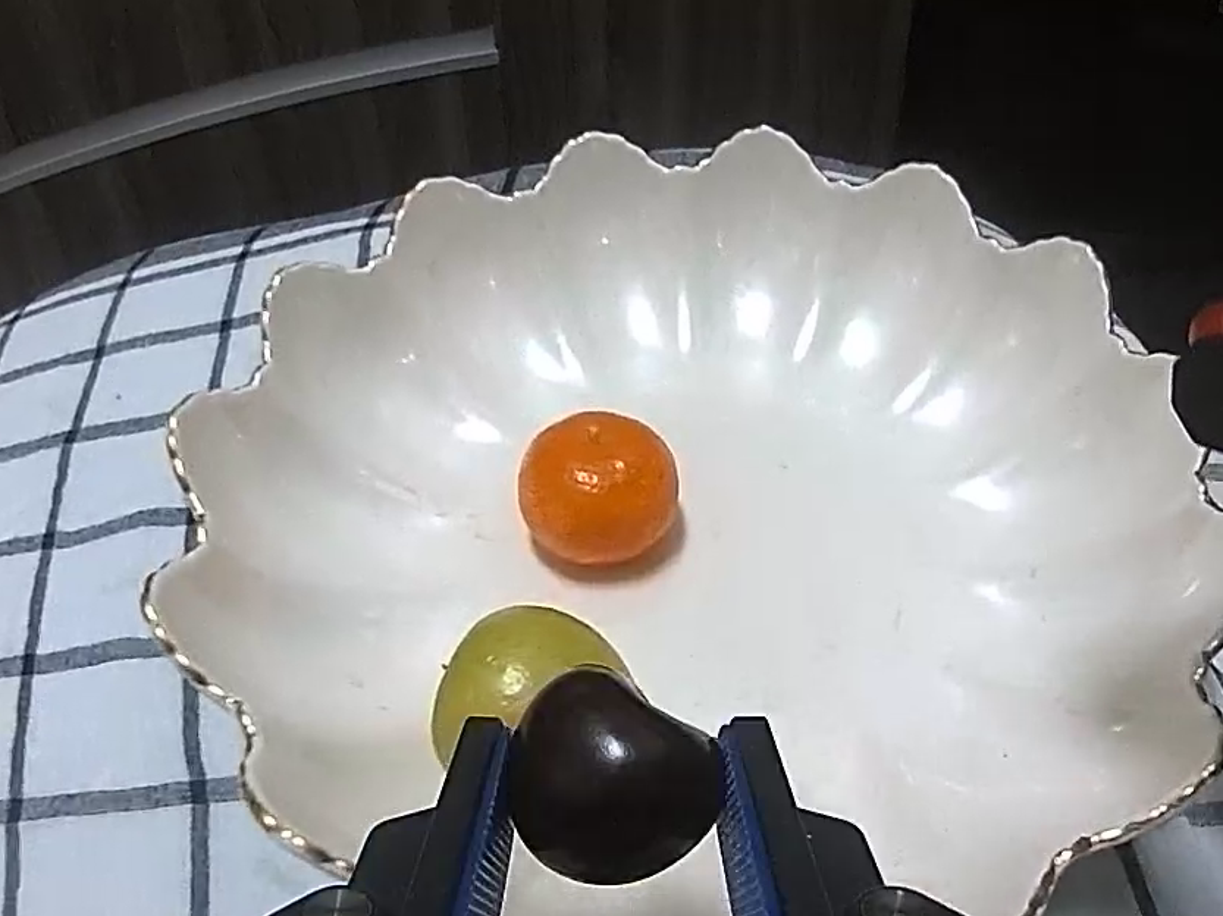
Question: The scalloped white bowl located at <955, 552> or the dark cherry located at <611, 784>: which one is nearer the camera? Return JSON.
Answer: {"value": "dark cherry"}

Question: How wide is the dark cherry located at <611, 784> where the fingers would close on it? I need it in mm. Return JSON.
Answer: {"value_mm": 27}

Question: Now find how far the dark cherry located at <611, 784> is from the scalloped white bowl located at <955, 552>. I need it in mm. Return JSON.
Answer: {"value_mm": 185}

